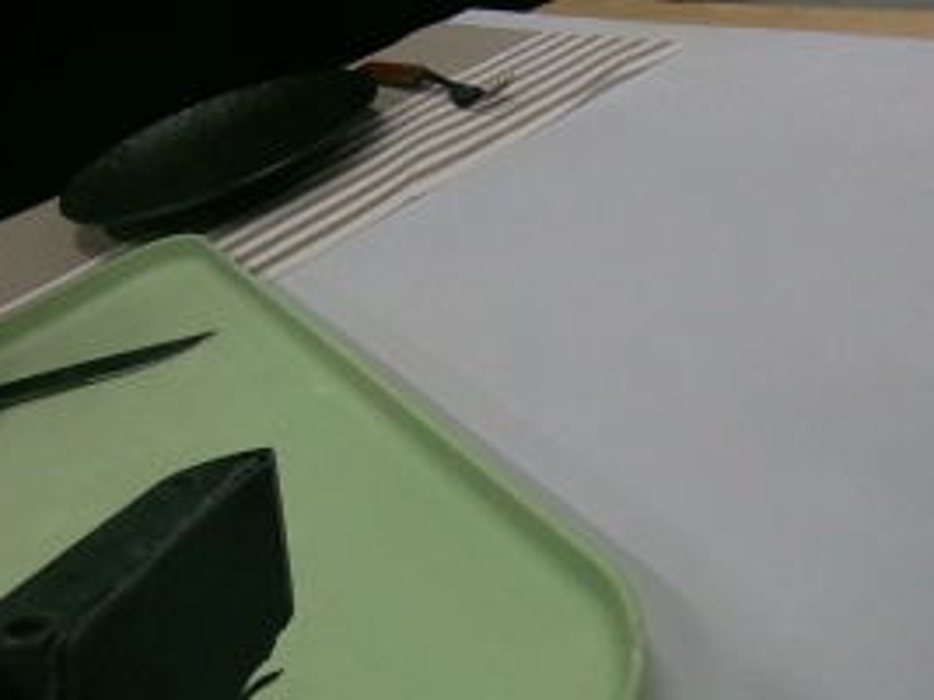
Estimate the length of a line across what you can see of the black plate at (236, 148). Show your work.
Actual size ≈ 19.2 cm
Edge pixels: (77, 222), (372, 84)
Size in pixels = √((372 − 77)² + (222 − 84)²) = 326 px
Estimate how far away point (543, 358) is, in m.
0.267
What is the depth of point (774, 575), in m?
0.183
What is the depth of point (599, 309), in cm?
28.3
